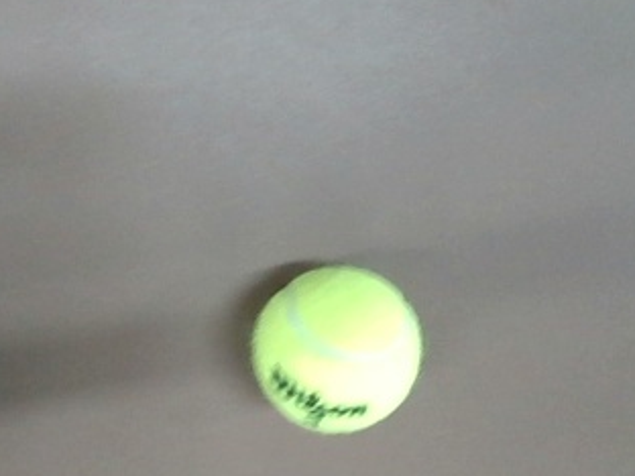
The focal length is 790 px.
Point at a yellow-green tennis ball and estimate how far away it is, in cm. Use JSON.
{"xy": [338, 336], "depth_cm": 30.1}
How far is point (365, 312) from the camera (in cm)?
30.8
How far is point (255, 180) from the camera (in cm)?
34.0
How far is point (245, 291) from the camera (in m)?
0.350
